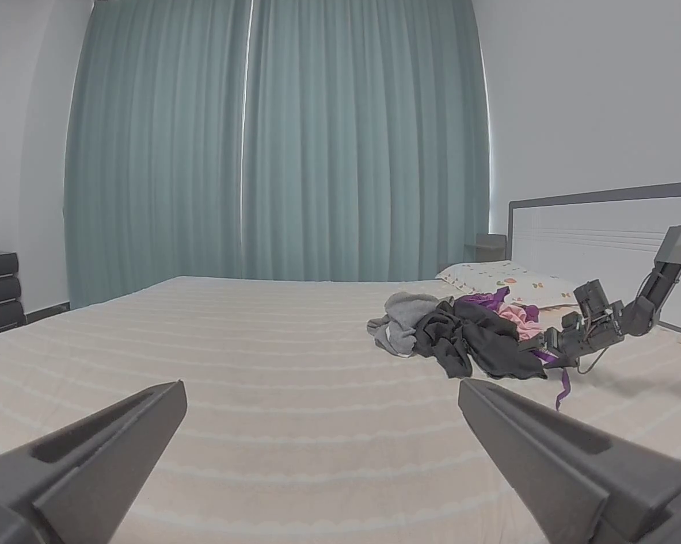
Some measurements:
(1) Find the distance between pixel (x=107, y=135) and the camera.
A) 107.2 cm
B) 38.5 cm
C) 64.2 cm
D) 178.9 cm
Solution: D)
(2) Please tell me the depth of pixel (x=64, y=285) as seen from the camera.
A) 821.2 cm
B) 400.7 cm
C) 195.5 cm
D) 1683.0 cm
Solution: C)
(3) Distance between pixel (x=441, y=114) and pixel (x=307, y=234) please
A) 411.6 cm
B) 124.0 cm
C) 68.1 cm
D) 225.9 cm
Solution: B)
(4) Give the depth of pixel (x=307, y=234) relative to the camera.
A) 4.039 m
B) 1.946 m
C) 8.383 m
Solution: B)
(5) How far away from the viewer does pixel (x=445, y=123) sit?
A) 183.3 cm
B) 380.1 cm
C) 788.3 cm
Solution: A)
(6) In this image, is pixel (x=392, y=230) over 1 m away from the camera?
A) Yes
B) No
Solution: A)
